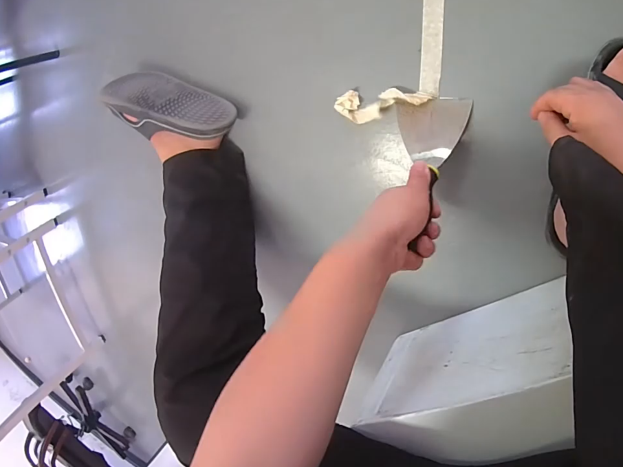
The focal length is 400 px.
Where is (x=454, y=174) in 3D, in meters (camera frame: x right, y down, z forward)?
(0.184, -0.080, 0.494)

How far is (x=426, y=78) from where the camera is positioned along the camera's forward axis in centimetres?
44.5

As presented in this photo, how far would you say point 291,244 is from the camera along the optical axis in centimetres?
63.8

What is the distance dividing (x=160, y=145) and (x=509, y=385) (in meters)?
0.603

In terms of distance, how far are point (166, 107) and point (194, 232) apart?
201mm

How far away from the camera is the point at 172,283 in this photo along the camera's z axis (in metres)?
0.554

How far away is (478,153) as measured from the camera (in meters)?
0.460

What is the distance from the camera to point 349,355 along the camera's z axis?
0.310m

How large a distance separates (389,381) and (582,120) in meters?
0.418

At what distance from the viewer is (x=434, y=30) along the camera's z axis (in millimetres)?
414

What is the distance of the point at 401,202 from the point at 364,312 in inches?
4.63

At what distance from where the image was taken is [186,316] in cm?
52.5

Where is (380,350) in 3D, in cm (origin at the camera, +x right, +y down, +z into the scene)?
(11.2, 19.4, 63.5)

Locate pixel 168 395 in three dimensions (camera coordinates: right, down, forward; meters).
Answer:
(-0.201, 0.212, 0.484)

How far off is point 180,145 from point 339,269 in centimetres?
39.9

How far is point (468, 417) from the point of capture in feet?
1.208

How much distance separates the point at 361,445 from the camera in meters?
0.440
